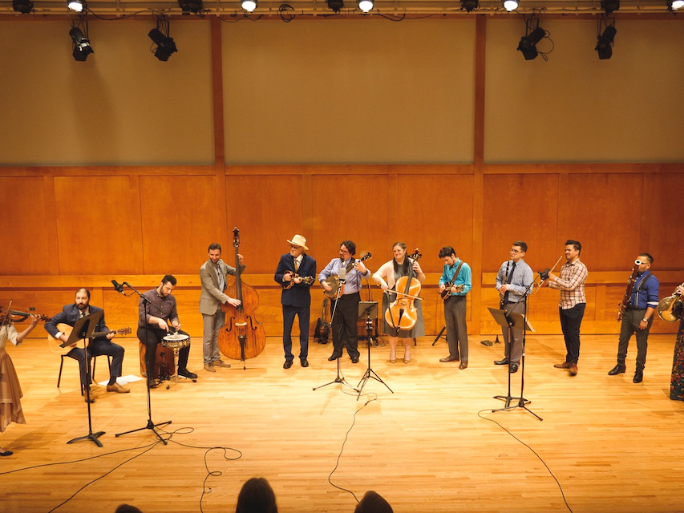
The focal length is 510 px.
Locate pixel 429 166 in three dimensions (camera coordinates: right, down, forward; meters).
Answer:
(1.35, -1.40, 7.97)

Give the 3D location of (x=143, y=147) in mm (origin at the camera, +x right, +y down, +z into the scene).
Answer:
(-3076, -1700, 7955)

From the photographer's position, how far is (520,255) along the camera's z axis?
609 cm

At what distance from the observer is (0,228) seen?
7.89m

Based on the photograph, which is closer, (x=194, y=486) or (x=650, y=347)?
(x=194, y=486)

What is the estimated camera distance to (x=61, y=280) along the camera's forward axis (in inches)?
312

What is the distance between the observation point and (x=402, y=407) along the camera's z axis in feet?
17.2

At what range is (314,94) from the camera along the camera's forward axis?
794cm

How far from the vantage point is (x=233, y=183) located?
26.1 ft

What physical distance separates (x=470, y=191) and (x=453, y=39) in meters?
2.33

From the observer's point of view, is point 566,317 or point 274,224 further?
point 274,224

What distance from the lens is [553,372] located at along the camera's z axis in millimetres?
6339

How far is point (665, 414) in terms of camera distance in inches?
200

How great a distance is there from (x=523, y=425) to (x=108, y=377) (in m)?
4.78

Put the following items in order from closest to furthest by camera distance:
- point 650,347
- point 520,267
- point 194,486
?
point 194,486, point 520,267, point 650,347

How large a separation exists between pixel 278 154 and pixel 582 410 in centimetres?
544

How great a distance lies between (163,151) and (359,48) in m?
3.43

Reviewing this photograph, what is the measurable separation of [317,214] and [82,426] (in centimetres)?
442

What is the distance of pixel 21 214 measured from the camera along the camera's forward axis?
25.9ft

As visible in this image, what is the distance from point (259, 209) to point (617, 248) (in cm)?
563

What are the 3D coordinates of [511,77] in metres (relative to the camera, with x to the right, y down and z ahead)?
(2.61, -2.75, 7.91)

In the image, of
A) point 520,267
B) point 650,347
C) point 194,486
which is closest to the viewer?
point 194,486

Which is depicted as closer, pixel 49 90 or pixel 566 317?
pixel 566 317
